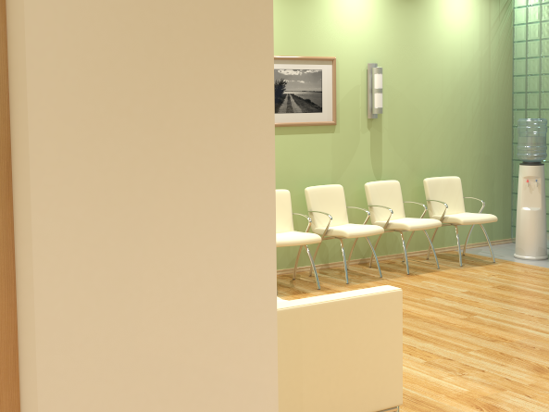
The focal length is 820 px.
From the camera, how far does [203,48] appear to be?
2971 millimetres

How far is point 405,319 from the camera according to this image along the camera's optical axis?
652 centimetres

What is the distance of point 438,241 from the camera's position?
9.48 m

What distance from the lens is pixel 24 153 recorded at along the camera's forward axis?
2.64m

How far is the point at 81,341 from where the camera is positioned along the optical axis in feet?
9.22

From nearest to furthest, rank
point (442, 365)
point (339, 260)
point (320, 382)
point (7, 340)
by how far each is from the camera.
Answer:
1. point (7, 340)
2. point (320, 382)
3. point (442, 365)
4. point (339, 260)

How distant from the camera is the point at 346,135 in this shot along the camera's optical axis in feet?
28.2

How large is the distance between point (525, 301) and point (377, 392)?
3363 mm

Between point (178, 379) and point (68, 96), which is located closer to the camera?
point (68, 96)

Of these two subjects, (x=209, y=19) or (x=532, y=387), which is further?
(x=532, y=387)

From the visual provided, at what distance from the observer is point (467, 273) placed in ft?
27.2

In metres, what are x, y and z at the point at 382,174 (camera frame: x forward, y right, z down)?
(8.93, 1.16, -0.34)

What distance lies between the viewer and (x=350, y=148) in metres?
8.65

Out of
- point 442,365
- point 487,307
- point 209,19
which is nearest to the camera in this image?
point 209,19

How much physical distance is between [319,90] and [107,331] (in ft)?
19.1

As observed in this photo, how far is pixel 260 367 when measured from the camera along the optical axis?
3.24 metres

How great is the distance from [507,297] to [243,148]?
188 inches

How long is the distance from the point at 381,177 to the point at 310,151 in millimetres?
999

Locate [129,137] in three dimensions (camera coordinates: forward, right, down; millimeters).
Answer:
(2840, -508, -239)

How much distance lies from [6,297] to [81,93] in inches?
28.3

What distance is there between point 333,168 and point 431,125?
4.75 ft

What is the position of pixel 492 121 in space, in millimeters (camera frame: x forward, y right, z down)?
(9797, 2550, -994)

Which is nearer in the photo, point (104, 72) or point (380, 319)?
point (104, 72)
